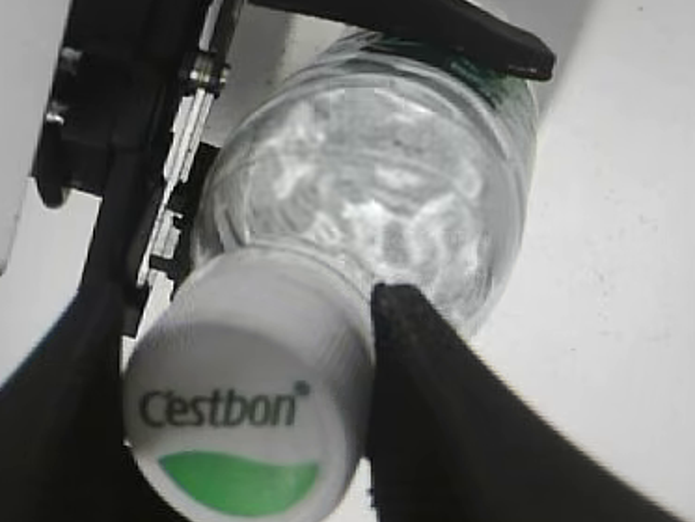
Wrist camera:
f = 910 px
- gripper-frame vertical shift to the bottle @ (375, 191): Up 0.4 cm
- lateral correction for the bottle @ (375, 191): Right
- measured fingertip distance to the white cap @ (248, 420): 1.4 cm
- lens-to-bottle @ (375, 191) distance: 15.7 cm
